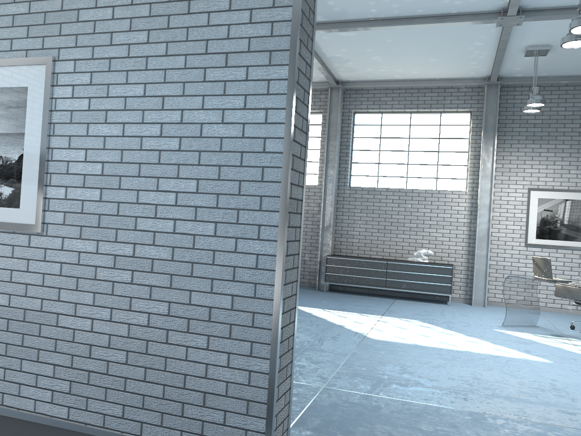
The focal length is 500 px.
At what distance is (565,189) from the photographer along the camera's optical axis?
8587mm

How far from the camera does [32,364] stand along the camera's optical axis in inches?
113

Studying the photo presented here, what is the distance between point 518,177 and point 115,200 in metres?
7.88

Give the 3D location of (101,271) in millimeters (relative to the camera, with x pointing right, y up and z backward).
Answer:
(-1037, -291, -2756)

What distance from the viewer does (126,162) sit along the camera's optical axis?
273 centimetres

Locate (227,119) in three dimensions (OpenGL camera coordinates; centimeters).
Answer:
(-32, 50, -255)

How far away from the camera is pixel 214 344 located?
2538 mm

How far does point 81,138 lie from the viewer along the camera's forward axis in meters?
2.82

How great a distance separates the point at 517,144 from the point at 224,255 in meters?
7.81

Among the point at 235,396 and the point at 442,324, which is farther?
the point at 442,324

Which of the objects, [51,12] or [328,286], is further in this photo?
[328,286]

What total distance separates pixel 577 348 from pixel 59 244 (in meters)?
5.72

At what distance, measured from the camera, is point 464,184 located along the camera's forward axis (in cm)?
930

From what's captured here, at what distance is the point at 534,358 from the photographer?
524 centimetres

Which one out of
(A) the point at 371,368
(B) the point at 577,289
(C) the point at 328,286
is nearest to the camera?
(A) the point at 371,368

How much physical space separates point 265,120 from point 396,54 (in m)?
6.11

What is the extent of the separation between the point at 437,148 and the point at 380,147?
3.48 feet

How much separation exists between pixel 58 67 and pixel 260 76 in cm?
125

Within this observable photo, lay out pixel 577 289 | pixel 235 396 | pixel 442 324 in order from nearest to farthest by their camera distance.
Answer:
pixel 235 396 → pixel 577 289 → pixel 442 324

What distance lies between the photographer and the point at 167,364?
261 centimetres

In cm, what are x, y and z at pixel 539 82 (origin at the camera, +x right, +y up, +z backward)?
(423, 231, -855)

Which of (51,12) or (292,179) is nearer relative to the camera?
(292,179)

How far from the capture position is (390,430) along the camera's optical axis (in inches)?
123
